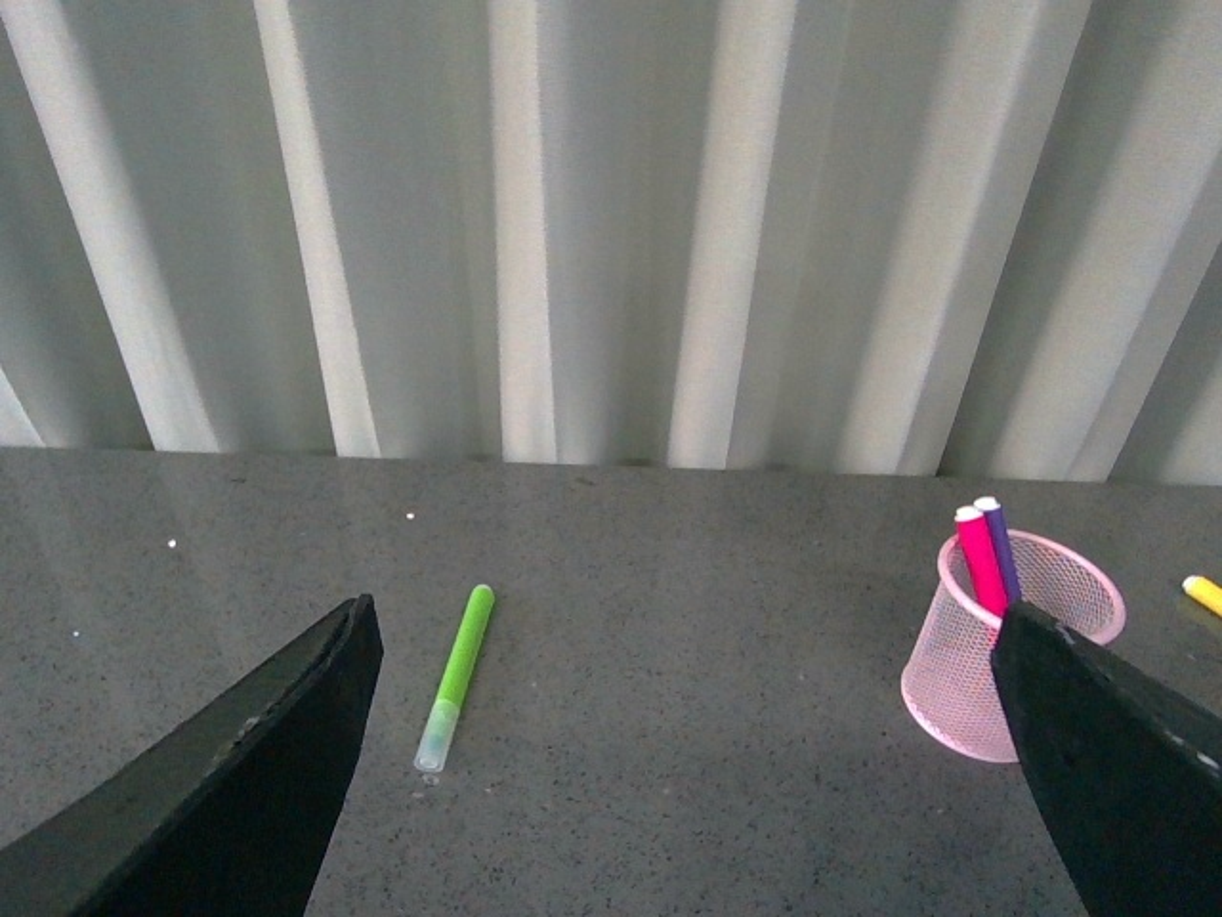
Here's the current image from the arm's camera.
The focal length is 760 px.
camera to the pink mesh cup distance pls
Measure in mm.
418 millimeters
